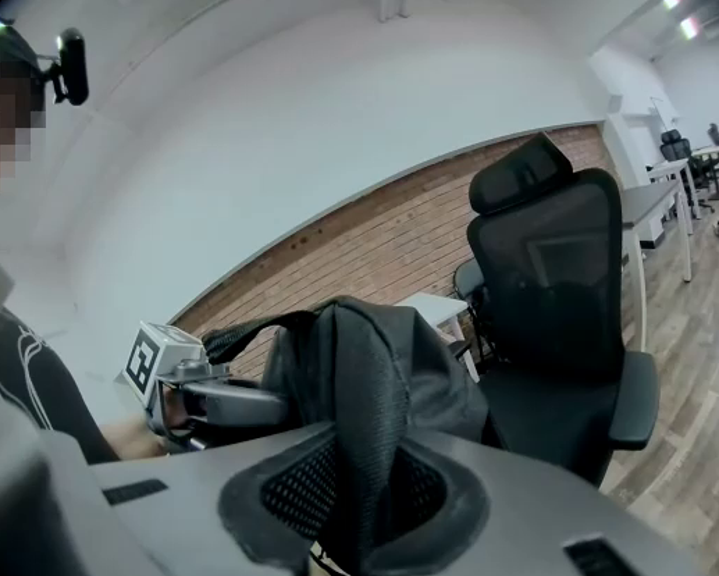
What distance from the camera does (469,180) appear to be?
1.211m

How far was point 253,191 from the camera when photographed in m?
1.108

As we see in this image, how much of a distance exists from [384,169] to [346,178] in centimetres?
21.5

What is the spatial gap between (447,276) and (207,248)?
1490mm

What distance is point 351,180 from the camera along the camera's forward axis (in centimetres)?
110.8

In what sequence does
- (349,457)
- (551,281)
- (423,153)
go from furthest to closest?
(423,153), (551,281), (349,457)

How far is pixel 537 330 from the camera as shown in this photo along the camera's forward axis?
553 millimetres

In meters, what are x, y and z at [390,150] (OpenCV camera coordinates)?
(0.168, -0.778, 1.087)

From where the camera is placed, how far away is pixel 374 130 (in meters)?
1.067

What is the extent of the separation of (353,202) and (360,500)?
1307 mm

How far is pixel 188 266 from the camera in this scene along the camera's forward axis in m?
1.150

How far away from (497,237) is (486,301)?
50.1 centimetres

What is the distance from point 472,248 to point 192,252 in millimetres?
1538

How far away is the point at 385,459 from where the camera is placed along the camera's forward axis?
0.073 metres

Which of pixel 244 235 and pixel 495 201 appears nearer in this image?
pixel 495 201

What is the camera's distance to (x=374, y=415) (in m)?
0.081

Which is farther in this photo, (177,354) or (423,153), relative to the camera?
(423,153)

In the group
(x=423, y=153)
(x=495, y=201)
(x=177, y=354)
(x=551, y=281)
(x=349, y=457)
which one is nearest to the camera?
(x=349, y=457)

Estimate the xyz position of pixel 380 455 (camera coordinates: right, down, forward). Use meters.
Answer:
(0.009, 0.072, 0.074)

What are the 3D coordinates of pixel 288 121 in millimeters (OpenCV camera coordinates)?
(-418, -993, 1059)

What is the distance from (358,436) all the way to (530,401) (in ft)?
2.352

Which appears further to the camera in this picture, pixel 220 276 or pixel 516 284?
pixel 220 276

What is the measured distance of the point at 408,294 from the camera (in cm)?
126.1
